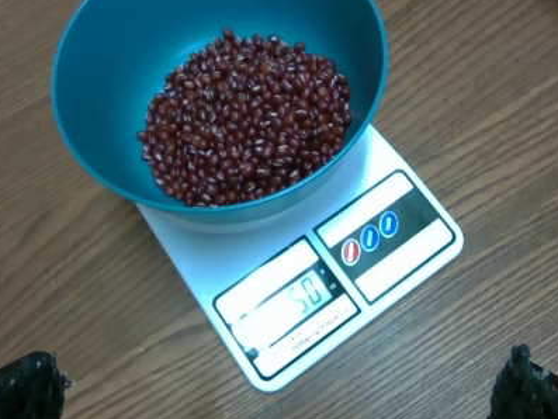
horizontal and vertical end effector correction for the blue bowl at x=162, y=6 (inches; positive means right and up) ... -2.9, 2.6
jaw tip to the white scale at x=297, y=277 distance (inches) ... 6.8
axial distance tip to the blue bowl at x=162, y=6 (inches) ... 9.1
